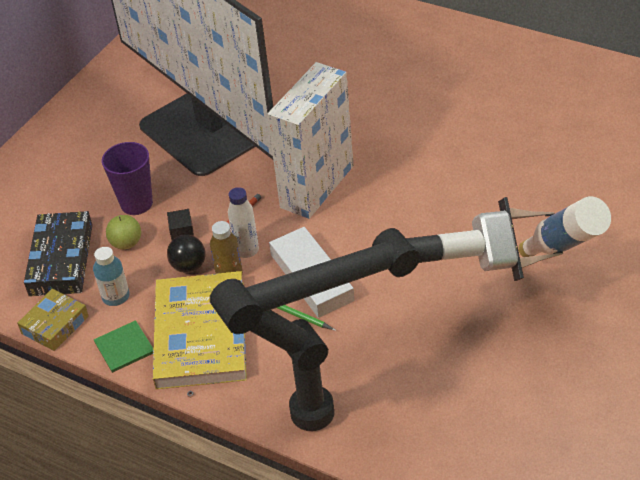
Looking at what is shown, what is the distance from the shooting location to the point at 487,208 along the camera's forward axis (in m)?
2.248

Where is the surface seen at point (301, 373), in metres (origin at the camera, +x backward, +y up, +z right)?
(-1.858, -0.196, -0.027)

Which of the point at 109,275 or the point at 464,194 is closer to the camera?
the point at 109,275

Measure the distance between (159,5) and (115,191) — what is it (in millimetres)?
348

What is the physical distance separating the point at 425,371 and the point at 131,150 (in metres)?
0.686

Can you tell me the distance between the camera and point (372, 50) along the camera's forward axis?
8.500 feet

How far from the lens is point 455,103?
8.053 feet

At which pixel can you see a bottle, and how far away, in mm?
(225, 249), 2111 mm

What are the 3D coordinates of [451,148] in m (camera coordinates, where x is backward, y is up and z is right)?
(-2.365, 0.171, 0.246)

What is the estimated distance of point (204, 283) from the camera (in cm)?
213.4

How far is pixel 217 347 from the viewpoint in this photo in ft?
6.674

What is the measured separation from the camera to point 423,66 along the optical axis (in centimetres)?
254.2

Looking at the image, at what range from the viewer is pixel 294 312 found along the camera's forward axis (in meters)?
2.098

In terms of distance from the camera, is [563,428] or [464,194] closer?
[563,428]

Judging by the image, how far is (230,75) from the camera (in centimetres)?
221.0

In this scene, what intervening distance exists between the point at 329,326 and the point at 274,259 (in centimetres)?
19.0

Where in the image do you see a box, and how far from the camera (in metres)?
(58, 253), 2.197 metres

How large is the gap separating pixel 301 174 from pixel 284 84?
40.2 cm

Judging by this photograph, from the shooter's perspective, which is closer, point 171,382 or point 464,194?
point 171,382
